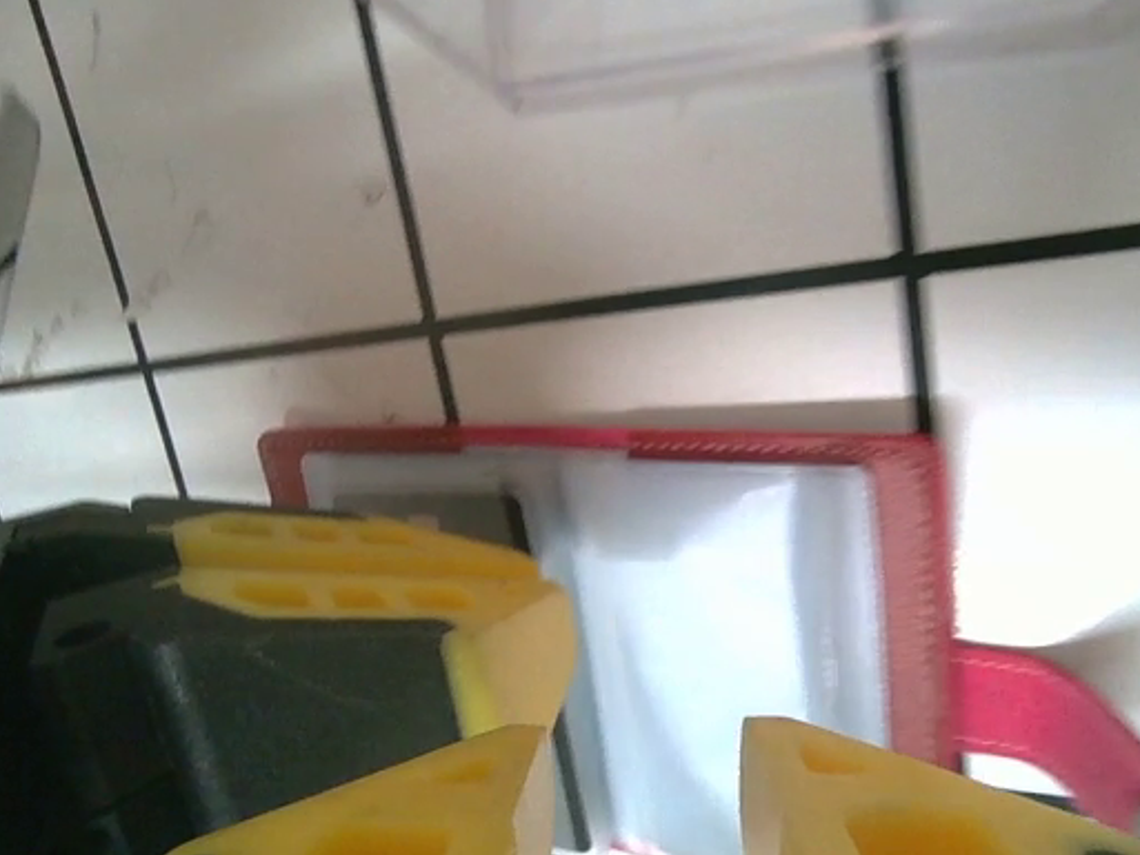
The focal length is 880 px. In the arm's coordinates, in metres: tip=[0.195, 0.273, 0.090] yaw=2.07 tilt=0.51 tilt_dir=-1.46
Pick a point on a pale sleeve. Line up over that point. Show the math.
Pale sleeve: pixel (716, 616)
Where the gripper would land: (834, 530)
Error right in the image ≈ -0.021 m
Error up in the image ≈ -0.020 m
Image right, in the arm's axes = (cos(yaw), sin(yaw)) = (cos(2.07), sin(2.07)) = (-0.479, 0.878)
Image up, in the arm's axes = (-sin(yaw), cos(yaw)) = (-0.878, -0.479)
Move = error right · image right + error up · image up = -0.021 · (-0.479, 0.878) + (-0.020) · (-0.878, -0.479) = (0.028, -0.009) m
New position = tip + move = (0.195, 0.273) + (0.028, -0.009) = (0.223, 0.264) m
Length of the move = √(0.028² + (-0.009)²) = 0.029 m
Already lined up (within 0.02 m)? 0.029 ≥ 0.02, so no
